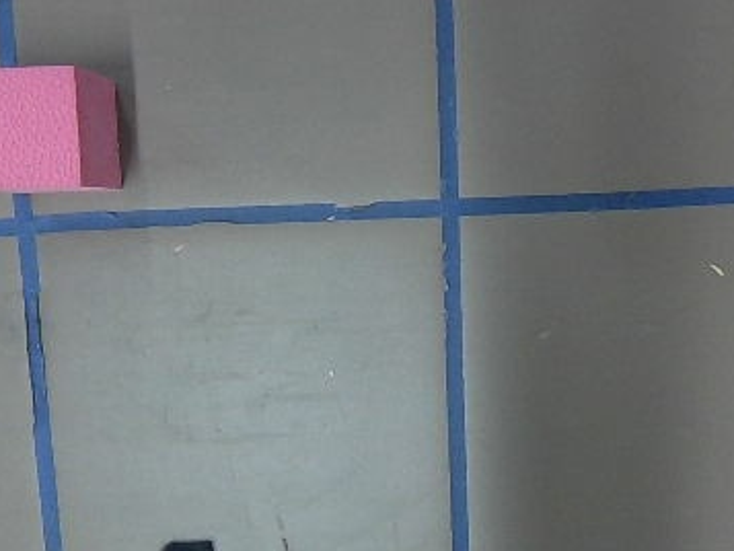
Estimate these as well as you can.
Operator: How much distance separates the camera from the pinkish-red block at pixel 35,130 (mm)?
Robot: 489mm.
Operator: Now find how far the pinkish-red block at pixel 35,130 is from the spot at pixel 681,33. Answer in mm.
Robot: 337mm.
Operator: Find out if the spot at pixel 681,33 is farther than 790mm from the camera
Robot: No.
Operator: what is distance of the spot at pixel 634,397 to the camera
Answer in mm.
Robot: 533mm.
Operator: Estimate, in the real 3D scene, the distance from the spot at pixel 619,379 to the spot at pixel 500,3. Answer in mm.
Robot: 217mm.
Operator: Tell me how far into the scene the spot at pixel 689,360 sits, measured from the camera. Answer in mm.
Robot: 528mm.
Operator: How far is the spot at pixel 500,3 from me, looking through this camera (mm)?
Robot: 520mm.
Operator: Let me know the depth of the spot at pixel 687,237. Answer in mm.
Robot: 522mm.
